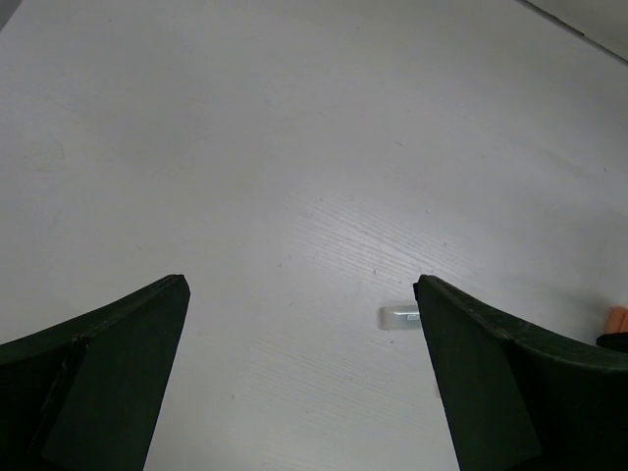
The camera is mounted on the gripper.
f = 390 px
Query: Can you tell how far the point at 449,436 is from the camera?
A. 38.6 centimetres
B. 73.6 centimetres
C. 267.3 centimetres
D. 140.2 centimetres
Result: A
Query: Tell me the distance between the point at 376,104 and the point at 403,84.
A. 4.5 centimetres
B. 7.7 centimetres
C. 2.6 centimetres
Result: A
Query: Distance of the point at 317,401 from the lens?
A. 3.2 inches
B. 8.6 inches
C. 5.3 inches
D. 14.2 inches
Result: D
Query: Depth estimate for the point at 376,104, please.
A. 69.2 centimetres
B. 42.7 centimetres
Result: B
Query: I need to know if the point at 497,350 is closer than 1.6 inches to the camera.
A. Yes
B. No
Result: B
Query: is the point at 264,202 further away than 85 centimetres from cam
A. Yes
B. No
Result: B
